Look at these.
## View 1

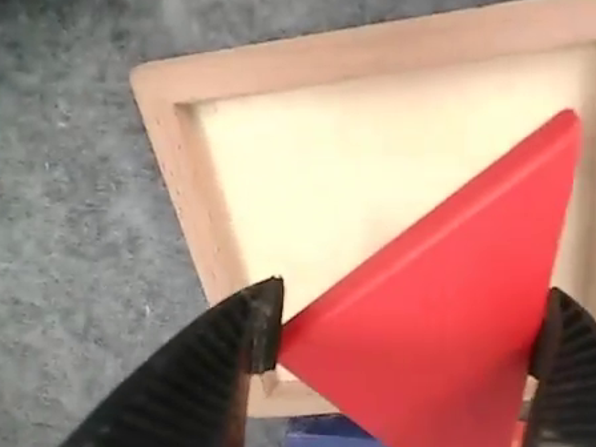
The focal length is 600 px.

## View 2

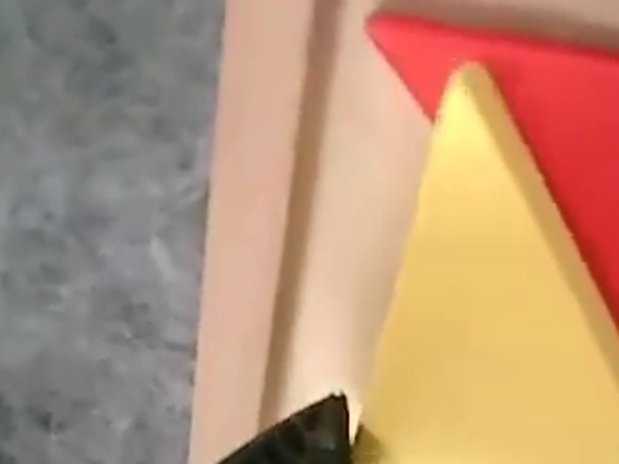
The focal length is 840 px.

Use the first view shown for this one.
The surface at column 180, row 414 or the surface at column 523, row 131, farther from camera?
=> surface at column 523, row 131
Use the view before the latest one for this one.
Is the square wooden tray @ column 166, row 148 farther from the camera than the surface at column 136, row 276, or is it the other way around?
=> surface at column 136, row 276
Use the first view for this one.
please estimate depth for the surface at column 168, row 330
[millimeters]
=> 206
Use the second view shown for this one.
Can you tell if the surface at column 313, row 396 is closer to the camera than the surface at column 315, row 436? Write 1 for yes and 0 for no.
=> 0
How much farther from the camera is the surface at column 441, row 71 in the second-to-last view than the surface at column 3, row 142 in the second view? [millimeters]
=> 32
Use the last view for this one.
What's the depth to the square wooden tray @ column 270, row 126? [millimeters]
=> 105
